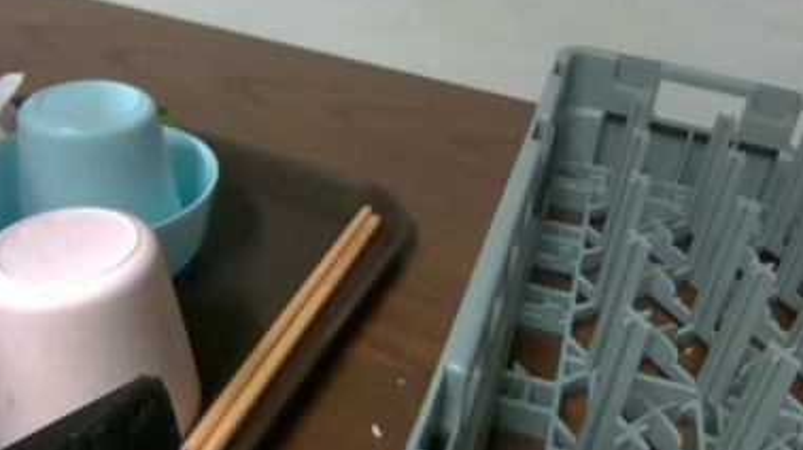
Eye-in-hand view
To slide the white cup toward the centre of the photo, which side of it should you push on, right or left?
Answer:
Left.
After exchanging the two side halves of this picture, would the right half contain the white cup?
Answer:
Yes.
